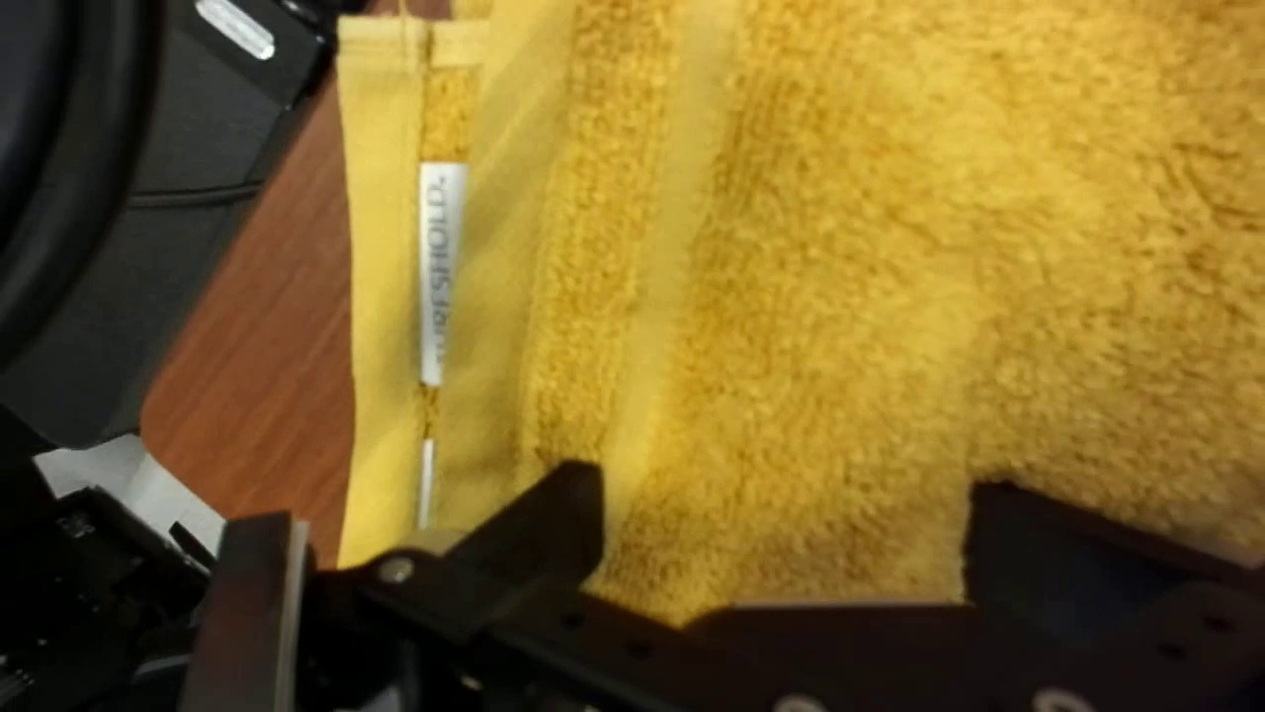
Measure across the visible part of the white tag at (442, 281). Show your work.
Real size ~ 3.9 cm
Edge pixels: (442, 163), (442, 357)
Size in pixels = 357 - 163 = 194 px
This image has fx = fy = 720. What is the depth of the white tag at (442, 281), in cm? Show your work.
Distance from the camera = focal length * real size / size in pixels = 720 * 3.9 / 194 = 14.5 cm
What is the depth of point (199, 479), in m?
0.176
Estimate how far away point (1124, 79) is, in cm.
11.6
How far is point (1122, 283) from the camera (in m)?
0.119
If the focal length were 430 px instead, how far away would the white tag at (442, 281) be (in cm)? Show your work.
Distance from the camera = focal length * real size / size in pixels = 430 * 3.9 / 194 = 8.6 cm
